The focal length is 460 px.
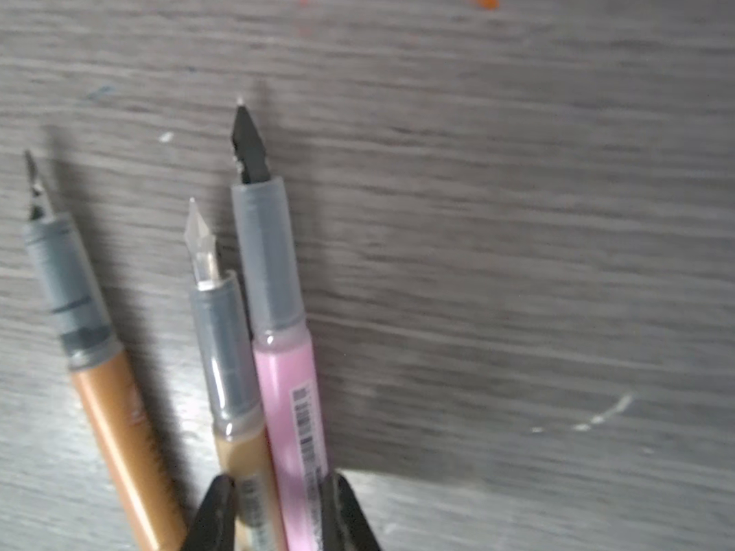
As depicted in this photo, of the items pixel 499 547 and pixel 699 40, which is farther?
pixel 499 547

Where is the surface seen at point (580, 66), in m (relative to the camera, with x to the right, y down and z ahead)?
(0.036, -0.034, 0.086)

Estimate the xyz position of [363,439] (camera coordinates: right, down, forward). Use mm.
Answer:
(-2, 33, 106)

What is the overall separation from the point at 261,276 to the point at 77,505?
0.082 meters

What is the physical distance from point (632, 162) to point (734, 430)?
0.053 m

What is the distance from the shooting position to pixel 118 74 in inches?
3.25

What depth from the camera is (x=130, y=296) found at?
0.315ft

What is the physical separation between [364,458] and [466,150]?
65 millimetres

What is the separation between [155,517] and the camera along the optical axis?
4.06 inches

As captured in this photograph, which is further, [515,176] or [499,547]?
[499,547]

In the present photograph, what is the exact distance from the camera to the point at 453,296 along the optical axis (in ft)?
0.318

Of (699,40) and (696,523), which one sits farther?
(696,523)

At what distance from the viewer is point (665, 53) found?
0.085 meters

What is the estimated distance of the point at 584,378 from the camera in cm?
10.2

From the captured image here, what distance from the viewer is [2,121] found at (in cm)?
8.4

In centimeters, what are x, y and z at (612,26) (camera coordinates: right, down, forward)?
(4.0, -4.0, 8.4)

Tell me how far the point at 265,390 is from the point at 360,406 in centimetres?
2.3

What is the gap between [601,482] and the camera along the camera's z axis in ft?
0.356

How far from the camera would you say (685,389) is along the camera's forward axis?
0.338 ft

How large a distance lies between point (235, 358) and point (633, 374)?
0.077 meters
